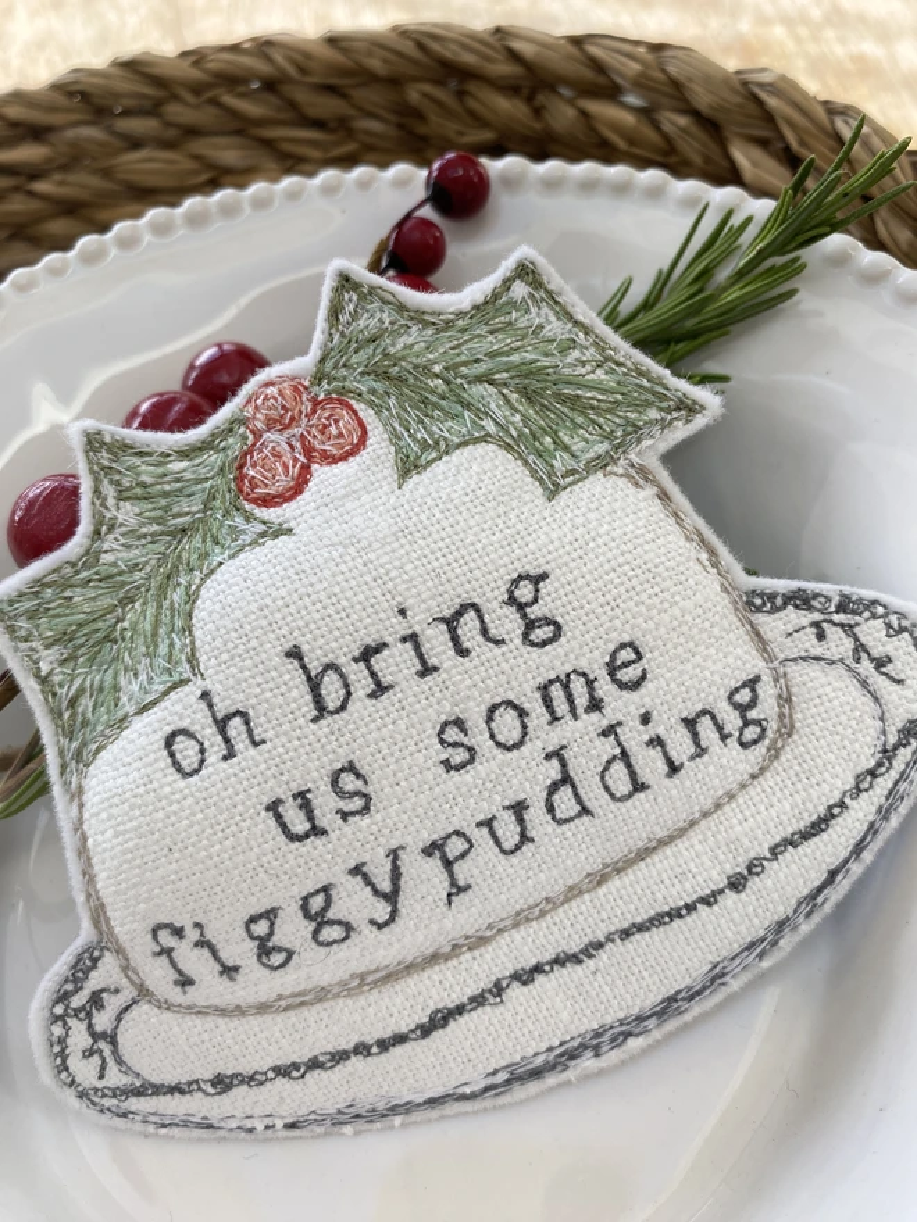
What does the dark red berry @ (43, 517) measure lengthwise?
1.1 cm
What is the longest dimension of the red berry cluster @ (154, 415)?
3.6 cm
